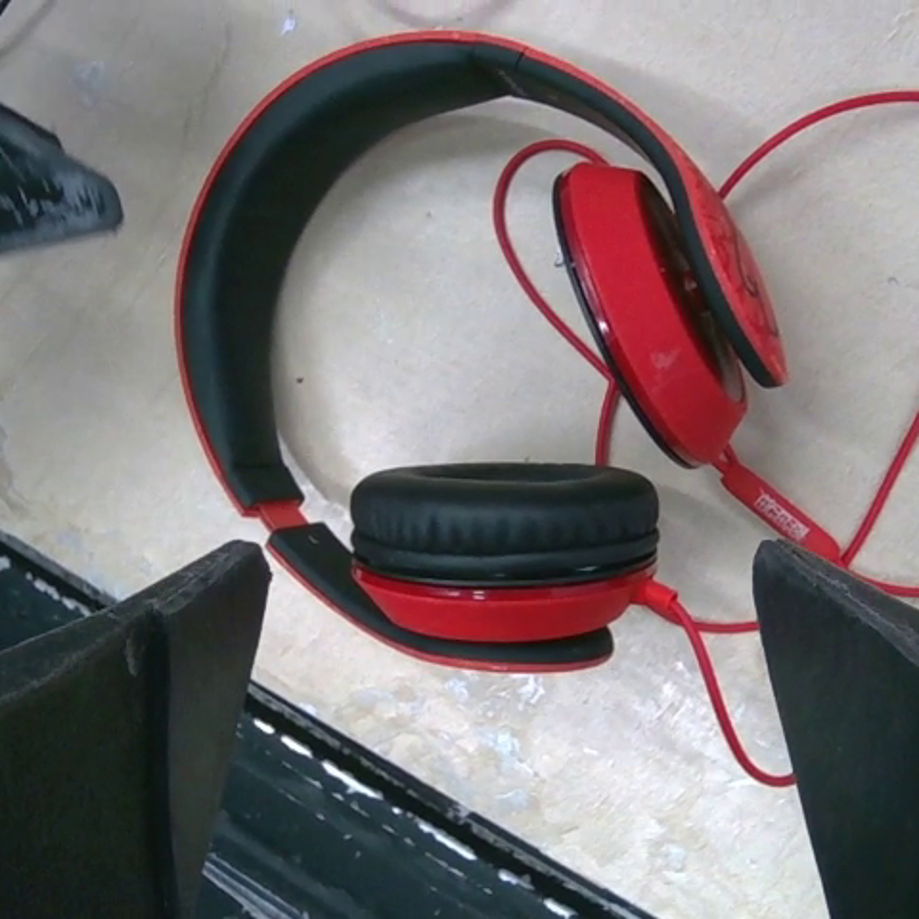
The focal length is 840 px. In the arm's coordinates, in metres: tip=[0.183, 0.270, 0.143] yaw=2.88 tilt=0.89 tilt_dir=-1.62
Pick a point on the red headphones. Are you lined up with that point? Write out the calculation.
Red headphones: pixel (493, 573)
Spot straight below the gripper: (565, 529)
Gap right in the picture ≈ -0.017 m
Gap up in the picture ≈ -0.011 m
Picture right, in the arm's axes = (cos(yaw), sin(yaw)) = (cos(2.88), sin(2.88)) = (-0.966, 0.259)
Picture up, in the arm's axes = (-sin(yaw), cos(yaw)) = (-0.259, -0.966)
Move = gap right × picture right + gap up × picture up = -0.017 × (-0.966, 0.259) + (-0.011) × (-0.259, -0.966) = (0.019, 0.006) m
Goal = tip + move = (0.183, 0.270) + (0.019, 0.006) = (0.202, 0.276) m
Length of the move = √(0.019² + 0.006²) = 0.01992 m
Lined up (within 0.02 m)? 0.01992 < 0.02, so yes
